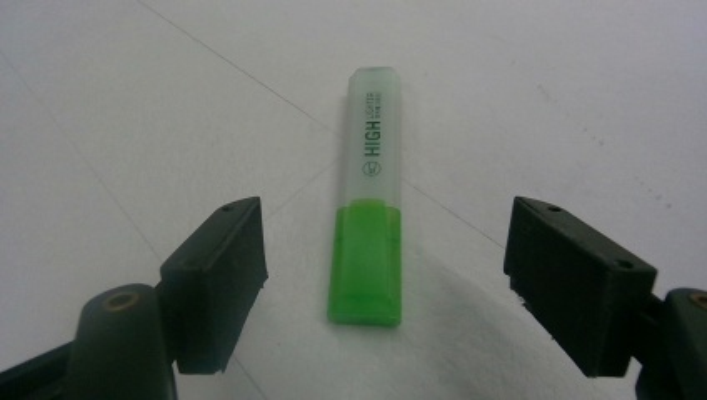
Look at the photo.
Checking: how far is the highlighter from my camera right now? [meters]
0.129 m
